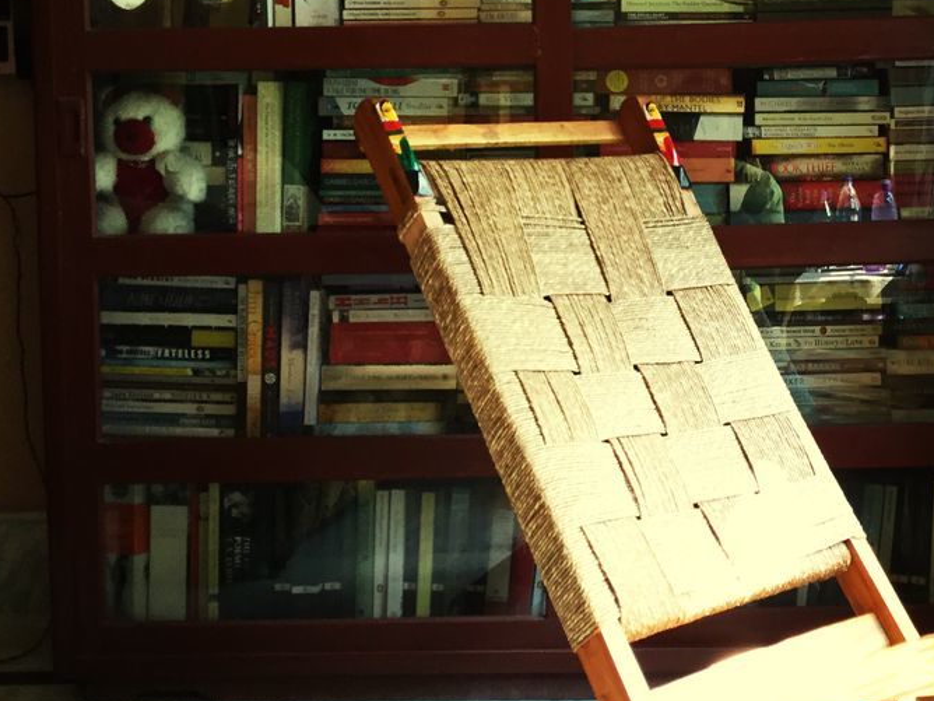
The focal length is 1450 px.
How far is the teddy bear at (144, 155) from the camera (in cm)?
229.3
